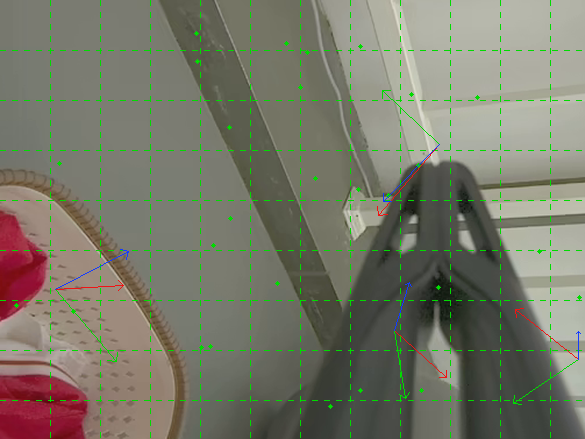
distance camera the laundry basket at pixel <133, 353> The laundry basket at pixel <133, 353> sits about 532 millimetres away.
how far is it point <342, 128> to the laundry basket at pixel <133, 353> I get 612 millimetres.
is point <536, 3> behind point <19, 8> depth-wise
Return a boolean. True
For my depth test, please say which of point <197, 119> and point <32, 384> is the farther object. It's point <197, 119>.
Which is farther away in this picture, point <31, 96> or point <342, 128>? point <342, 128>
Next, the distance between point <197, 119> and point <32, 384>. It comes to 380 millimetres.
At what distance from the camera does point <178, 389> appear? Looks like 531 millimetres.
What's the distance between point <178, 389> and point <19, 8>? Straight line: 373 millimetres.
